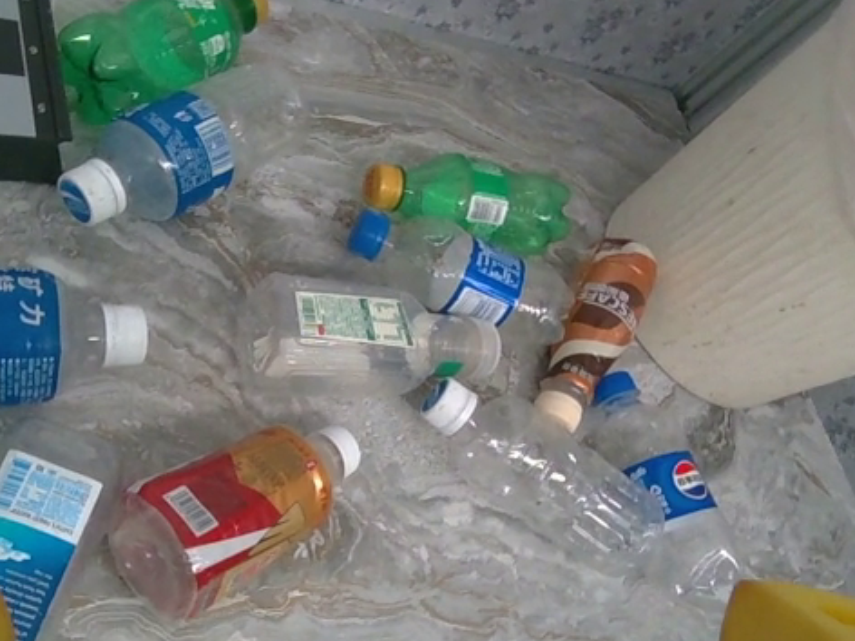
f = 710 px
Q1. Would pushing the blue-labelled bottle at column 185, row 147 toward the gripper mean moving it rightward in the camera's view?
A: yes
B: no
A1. A

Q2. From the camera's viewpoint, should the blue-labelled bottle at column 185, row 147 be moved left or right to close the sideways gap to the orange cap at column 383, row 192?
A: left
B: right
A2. B

